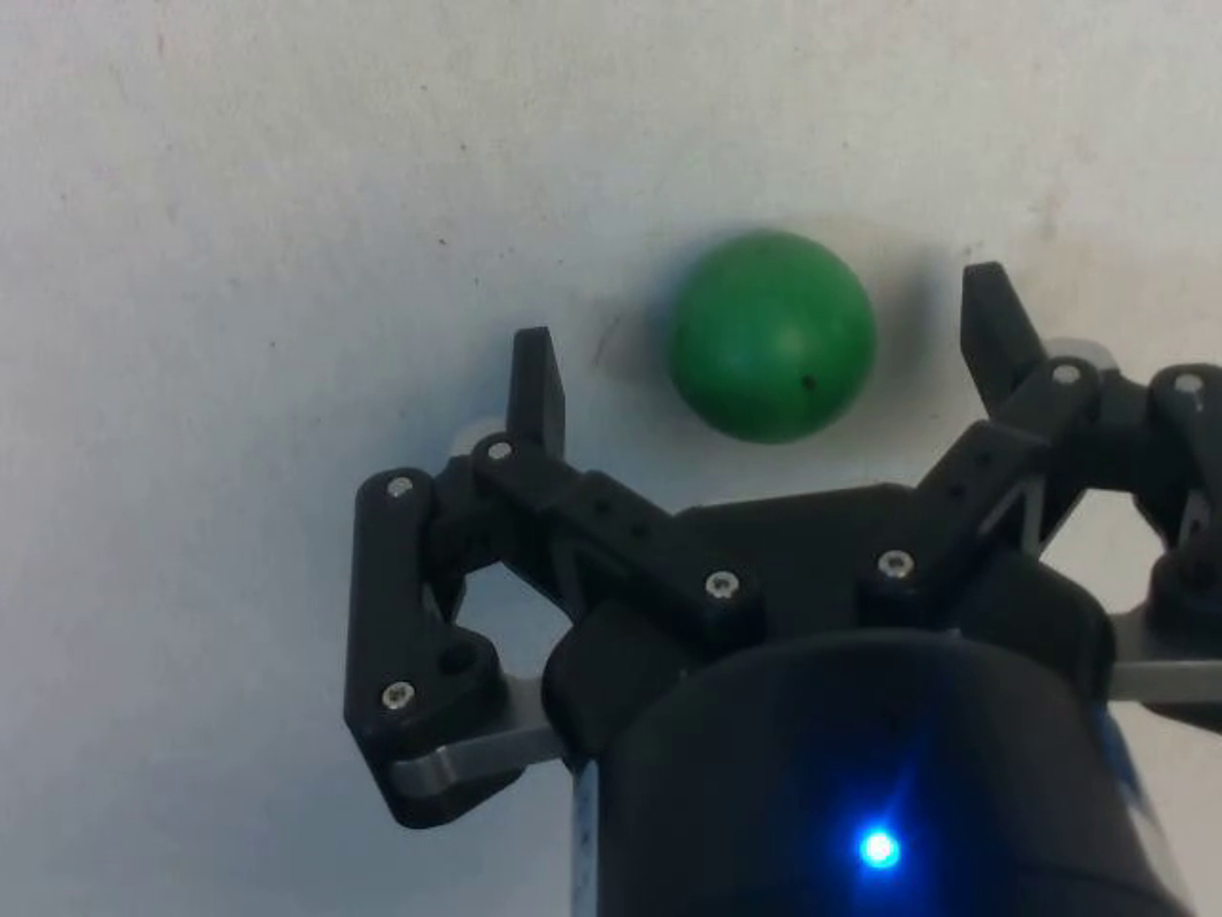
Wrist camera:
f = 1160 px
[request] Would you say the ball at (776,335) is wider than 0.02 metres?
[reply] yes
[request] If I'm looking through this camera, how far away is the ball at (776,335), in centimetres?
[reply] 21.8 centimetres
